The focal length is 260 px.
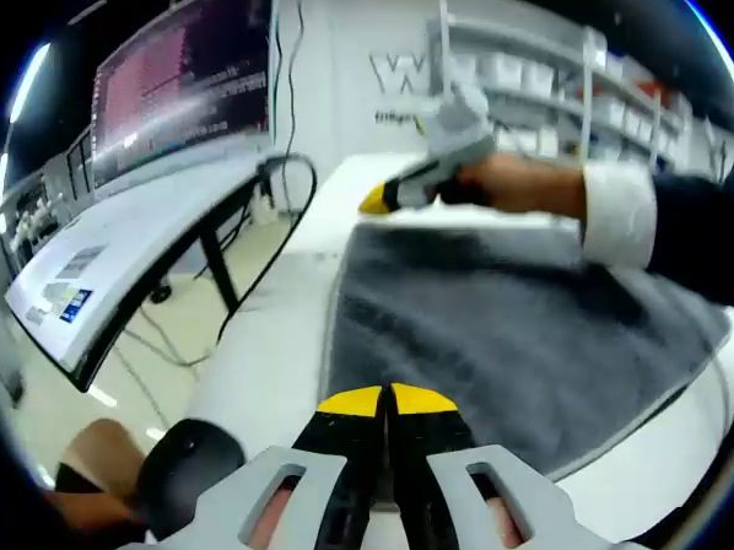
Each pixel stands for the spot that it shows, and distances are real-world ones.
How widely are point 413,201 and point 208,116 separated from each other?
246 mm

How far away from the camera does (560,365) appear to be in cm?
15.5

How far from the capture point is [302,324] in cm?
22.2

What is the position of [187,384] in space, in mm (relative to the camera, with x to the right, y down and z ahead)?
(-934, 564, 1021)

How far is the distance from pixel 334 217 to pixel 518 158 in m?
0.294

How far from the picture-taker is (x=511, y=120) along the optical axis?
7.217ft

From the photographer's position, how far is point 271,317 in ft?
0.760

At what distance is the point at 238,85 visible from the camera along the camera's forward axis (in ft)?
0.599

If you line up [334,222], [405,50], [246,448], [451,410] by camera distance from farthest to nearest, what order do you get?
[405,50], [334,222], [246,448], [451,410]

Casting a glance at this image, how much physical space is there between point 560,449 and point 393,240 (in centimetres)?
30.0

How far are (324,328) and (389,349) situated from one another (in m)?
0.060

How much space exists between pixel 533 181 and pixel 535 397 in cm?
20.4

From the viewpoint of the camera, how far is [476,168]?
0.775ft

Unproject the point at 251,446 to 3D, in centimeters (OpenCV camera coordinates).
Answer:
(-7.5, 10.8, 12.7)

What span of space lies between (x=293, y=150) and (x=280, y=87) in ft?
2.252

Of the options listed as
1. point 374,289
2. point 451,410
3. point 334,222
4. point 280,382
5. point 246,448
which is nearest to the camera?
point 451,410

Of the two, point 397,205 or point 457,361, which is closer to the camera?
point 457,361

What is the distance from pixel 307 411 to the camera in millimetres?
152

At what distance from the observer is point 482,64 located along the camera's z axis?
1.558 m

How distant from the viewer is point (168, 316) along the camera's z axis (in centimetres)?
146.1

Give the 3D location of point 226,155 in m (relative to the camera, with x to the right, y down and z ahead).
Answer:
(-0.142, -0.118, 0.214)

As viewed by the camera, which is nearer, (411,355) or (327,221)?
(411,355)

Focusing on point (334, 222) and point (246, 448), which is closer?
point (246, 448)
